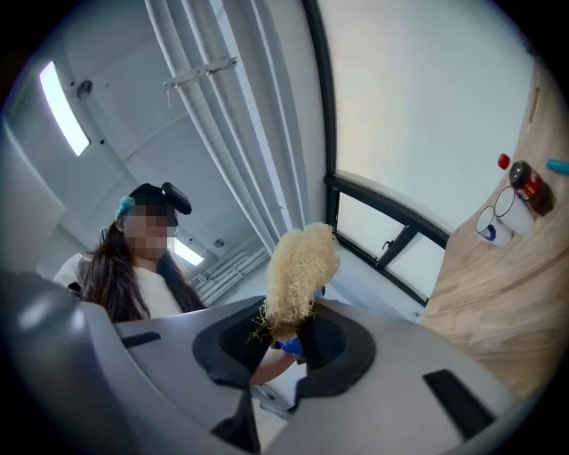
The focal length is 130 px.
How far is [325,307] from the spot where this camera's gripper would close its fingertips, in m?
0.042

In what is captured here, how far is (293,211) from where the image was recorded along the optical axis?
5.182ft

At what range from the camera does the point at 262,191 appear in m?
1.121

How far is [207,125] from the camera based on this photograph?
2.025 feet

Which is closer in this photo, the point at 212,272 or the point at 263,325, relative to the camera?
the point at 263,325

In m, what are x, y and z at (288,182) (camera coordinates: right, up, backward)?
(0.021, 0.457, -1.266)

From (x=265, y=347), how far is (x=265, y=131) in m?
1.124

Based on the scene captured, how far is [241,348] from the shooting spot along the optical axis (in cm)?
6.4

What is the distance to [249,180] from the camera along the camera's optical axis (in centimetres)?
106.1

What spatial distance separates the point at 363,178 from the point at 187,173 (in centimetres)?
204.9

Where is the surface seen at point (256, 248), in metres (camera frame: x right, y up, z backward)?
(-0.630, -0.402, -2.781)

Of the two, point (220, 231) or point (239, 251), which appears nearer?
point (220, 231)

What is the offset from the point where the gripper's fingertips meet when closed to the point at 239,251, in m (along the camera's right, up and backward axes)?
(-0.988, -0.428, -2.645)

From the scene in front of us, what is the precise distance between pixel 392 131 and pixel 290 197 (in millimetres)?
1054

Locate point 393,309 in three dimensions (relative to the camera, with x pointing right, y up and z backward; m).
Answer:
(1.266, -0.951, -1.194)

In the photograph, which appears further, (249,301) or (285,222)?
(285,222)

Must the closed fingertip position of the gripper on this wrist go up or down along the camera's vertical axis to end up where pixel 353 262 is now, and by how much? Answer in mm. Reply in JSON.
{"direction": "down", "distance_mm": 378}

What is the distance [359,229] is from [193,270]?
9.440 feet

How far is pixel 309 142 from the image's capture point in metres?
0.896

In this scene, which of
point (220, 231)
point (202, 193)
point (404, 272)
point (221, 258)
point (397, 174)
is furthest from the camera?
point (221, 258)

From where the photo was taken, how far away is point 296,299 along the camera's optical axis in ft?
0.289

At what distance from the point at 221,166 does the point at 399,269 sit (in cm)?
195.5

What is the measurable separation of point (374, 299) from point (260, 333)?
1.946m

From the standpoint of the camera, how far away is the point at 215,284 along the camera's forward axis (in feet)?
7.808

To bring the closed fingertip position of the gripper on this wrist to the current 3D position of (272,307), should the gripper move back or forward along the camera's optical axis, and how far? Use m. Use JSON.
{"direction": "back", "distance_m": 0.022}

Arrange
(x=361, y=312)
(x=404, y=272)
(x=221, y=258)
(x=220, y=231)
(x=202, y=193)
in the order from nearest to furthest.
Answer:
(x=361, y=312) < (x=404, y=272) < (x=202, y=193) < (x=220, y=231) < (x=221, y=258)

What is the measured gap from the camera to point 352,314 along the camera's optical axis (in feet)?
0.227
